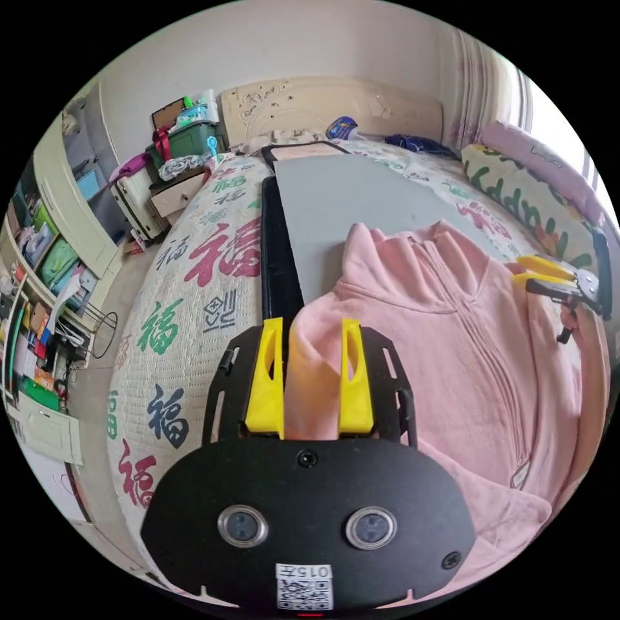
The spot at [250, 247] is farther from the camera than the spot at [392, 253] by 9 cm.
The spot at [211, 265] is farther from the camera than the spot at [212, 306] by 6 cm.
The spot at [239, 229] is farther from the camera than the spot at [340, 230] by 7 cm.
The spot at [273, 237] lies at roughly 33 cm from the camera.
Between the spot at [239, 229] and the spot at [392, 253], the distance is 35 cm.
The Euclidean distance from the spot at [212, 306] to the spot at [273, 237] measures 17 cm.
